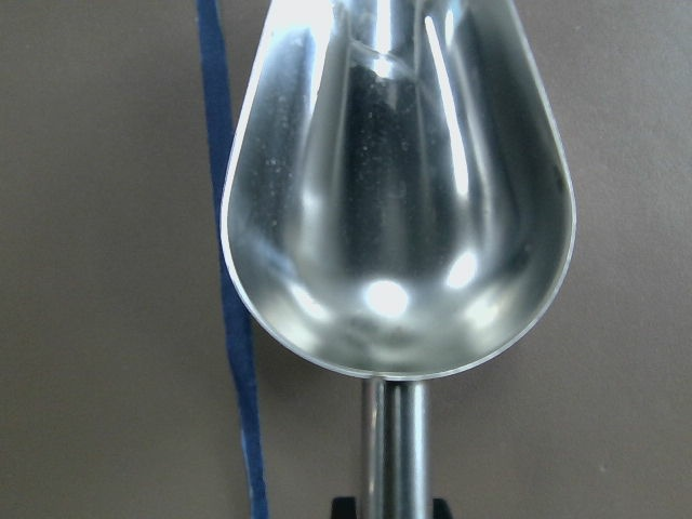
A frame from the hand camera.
the surface at (293, 39) camera distance:
15.3cm
the surface at (597, 397) z distance from camera:
17.8cm
d(the surface at (293, 39), the surface at (675, 97)):
14.2cm
the surface at (675, 97) distance from viewpoint:
18.5cm
direct distance the surface at (506, 498)–the surface at (55, 320):
17.6cm
the surface at (586, 452)–the surface at (177, 406) distance:
14.7cm
sensor-to-surface at (55, 320) distance:
18.6cm
distance camera to the surface at (506, 498):
17.7cm
